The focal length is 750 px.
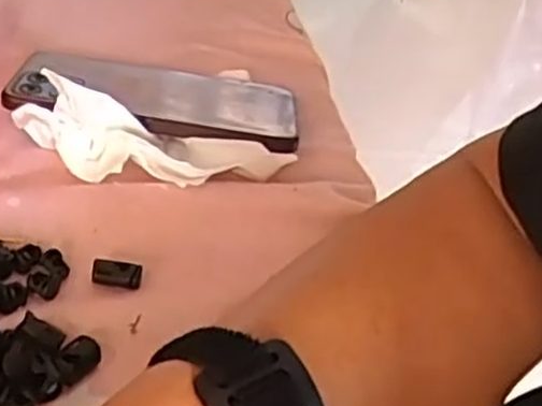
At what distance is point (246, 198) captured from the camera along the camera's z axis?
37.9 centimetres

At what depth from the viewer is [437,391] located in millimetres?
292

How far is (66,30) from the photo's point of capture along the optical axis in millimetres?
482

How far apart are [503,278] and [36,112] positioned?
0.226 metres

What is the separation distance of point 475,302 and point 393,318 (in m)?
0.037

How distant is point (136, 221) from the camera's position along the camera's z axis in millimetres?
360

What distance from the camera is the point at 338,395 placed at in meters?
0.271

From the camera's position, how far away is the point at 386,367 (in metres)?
0.278

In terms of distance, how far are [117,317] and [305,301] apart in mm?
89

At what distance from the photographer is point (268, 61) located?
49.0cm

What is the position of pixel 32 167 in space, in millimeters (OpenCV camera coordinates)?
(-124, -18, 381)

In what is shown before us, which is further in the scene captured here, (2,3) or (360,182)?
(2,3)

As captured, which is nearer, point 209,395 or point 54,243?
point 209,395

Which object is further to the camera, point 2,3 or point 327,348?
point 2,3

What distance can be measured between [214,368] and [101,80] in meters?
0.231

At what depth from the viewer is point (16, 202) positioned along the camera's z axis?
349 millimetres

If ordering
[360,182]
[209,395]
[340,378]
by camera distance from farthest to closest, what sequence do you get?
1. [360,182]
2. [340,378]
3. [209,395]

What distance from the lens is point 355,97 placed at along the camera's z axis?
1.804 meters

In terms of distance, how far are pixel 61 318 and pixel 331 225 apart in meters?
0.142

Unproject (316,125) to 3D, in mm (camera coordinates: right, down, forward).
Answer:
(26, -46, 448)

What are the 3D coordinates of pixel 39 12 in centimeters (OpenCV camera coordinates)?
(-15.8, -13.1, 49.1)

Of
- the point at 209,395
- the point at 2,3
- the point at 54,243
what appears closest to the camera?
the point at 209,395

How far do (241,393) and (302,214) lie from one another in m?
0.156
